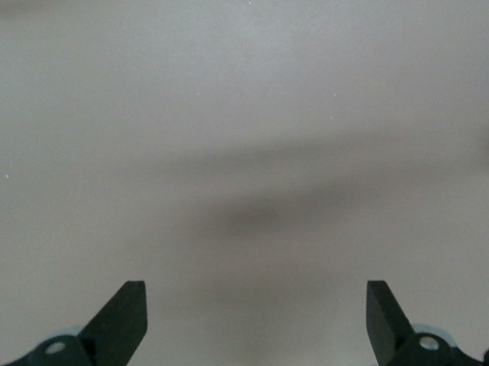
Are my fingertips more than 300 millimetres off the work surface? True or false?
True.
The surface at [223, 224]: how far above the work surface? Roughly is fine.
0 millimetres.
